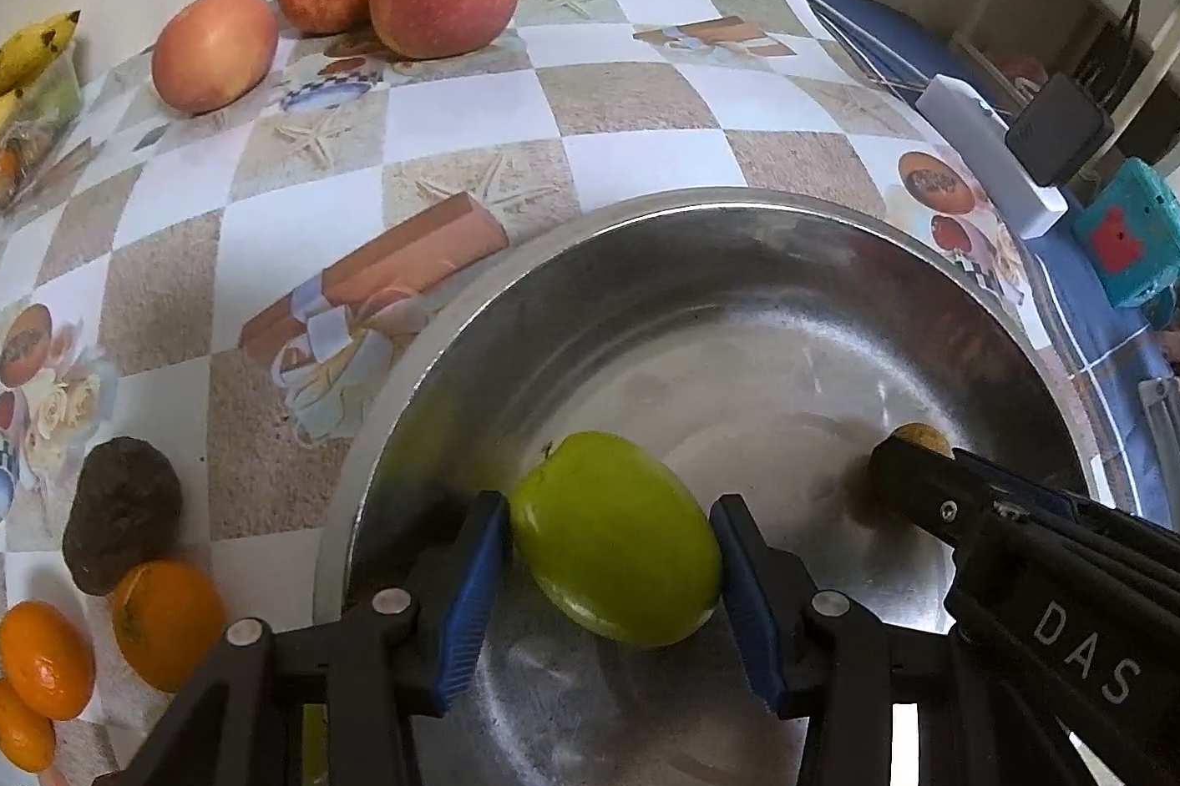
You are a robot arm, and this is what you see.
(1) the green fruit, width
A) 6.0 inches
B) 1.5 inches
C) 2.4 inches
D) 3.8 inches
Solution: B
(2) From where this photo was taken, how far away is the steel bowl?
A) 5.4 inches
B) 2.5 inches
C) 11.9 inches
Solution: A
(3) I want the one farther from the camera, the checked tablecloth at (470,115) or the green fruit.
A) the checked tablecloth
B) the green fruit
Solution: A
